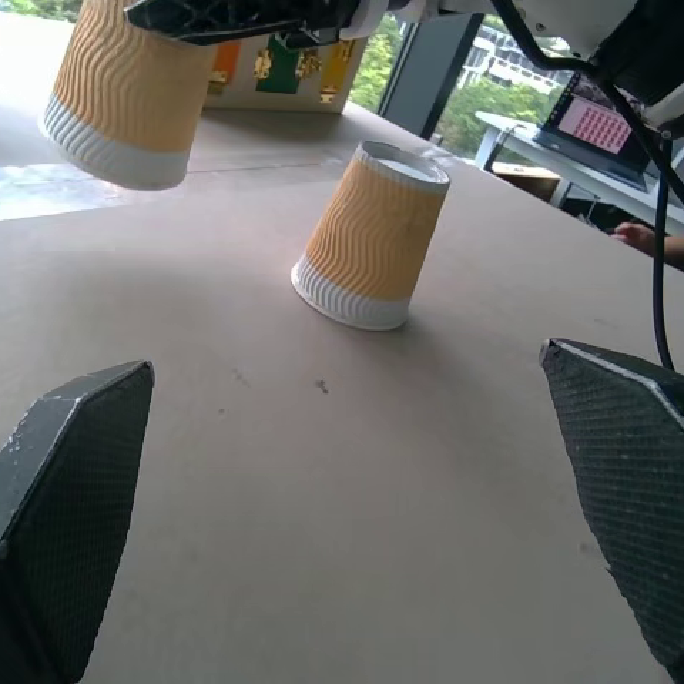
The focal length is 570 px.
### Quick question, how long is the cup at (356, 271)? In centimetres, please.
10.0

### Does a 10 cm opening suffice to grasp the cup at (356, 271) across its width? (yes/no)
Yes.

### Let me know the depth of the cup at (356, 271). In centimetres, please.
29.5

